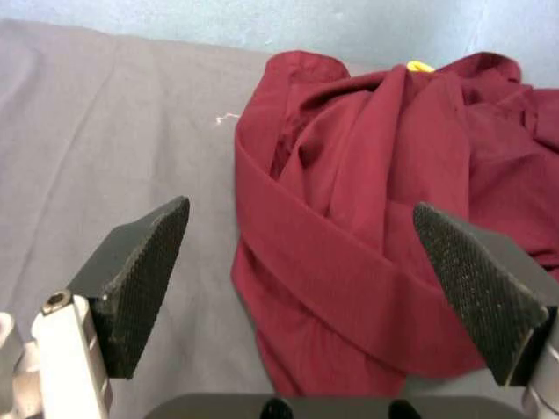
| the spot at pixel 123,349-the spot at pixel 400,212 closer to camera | spot at pixel 123,349 |
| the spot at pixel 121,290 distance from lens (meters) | 0.074 |
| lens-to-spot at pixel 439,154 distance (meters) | 0.227 |
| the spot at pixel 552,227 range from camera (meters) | 0.227 |
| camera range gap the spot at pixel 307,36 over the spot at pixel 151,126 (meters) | 0.305 |
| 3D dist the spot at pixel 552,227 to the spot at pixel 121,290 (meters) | 0.300 |
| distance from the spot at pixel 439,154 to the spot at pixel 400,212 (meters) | 0.069 |
